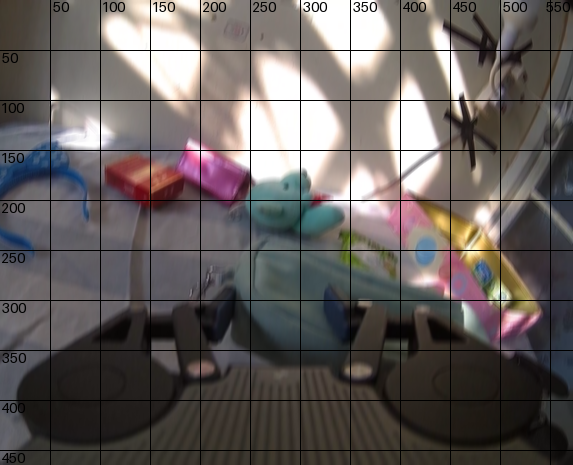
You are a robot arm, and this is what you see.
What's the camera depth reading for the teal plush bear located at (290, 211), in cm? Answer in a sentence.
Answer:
Along the camera's viewing axis, the teal plush bear located at (290, 211) is 29.2 cm out.
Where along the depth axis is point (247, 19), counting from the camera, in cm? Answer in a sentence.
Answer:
From where the picture was taken, point (247, 19) is about 29.3 cm away.
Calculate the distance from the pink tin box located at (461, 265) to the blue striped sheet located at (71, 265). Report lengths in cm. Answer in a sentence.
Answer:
The pink tin box located at (461, 265) and the blue striped sheet located at (71, 265) sit about 44.7 cm from each other.
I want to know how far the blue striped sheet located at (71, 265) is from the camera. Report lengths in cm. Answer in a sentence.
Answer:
Along the camera's viewing axis, the blue striped sheet located at (71, 265) is 17.4 cm out.
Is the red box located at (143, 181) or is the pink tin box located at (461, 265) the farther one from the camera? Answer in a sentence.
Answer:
Checking the red box located at (143, 181) against the pink tin box located at (461, 265), the farther from the camera turns out to be the pink tin box.
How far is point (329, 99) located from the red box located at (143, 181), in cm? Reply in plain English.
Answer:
Straight-line distance, point (329, 99) to the red box located at (143, 181): 31.0 cm.
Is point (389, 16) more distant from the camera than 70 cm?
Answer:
No
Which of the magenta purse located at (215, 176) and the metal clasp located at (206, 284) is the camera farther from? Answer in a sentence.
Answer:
Between the metal clasp located at (206, 284) and the magenta purse located at (215, 176), the one that lies farther from the camera is the magenta purse.
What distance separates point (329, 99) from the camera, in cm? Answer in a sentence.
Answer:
From the look of it, point (329, 99) is 39.4 cm from the camera.
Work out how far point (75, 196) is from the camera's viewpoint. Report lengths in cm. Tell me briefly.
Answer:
The depth of point (75, 196) is 23.2 cm.
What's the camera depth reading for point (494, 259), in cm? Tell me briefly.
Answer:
Point (494, 259) appears at a camera distance of 48.9 cm.
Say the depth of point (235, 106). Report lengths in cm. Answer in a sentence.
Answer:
Seen from the camera, point (235, 106) lies at a depth of 38.3 cm.
